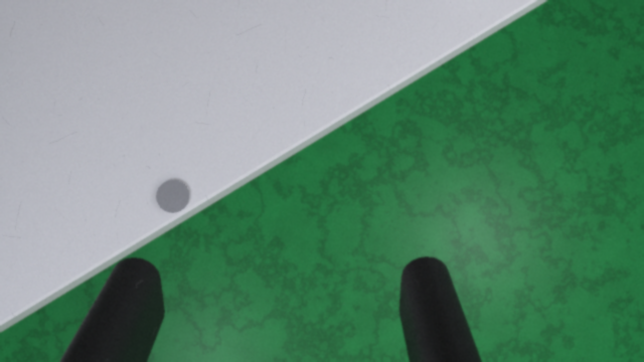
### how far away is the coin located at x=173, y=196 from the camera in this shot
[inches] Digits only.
16.5

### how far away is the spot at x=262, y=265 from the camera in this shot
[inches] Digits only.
43.0

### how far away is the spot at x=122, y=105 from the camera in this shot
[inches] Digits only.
16.9

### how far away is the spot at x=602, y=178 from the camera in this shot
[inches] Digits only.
44.4

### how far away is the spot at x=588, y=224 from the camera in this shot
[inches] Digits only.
44.0

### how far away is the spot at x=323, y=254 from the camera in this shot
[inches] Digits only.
43.3

